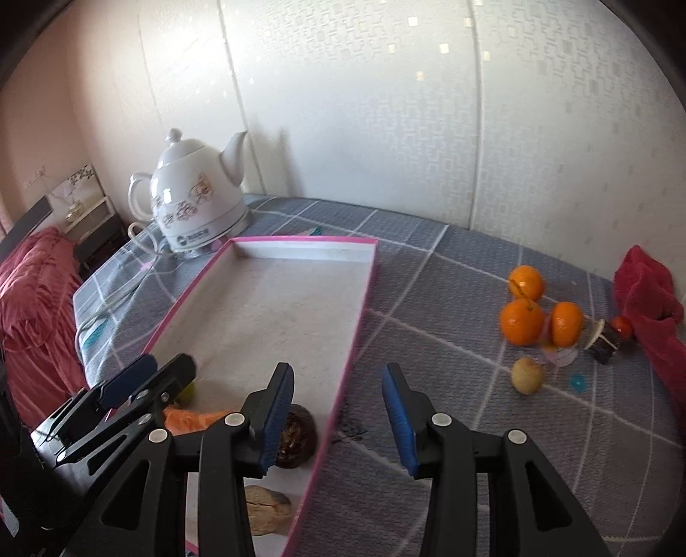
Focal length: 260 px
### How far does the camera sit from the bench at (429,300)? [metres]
0.237

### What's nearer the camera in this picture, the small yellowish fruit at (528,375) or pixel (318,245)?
small yellowish fruit at (528,375)

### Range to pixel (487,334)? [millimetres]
200

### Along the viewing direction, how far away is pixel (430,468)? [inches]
2.5

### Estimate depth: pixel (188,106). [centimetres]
41.8

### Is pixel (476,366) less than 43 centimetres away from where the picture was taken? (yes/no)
Yes.

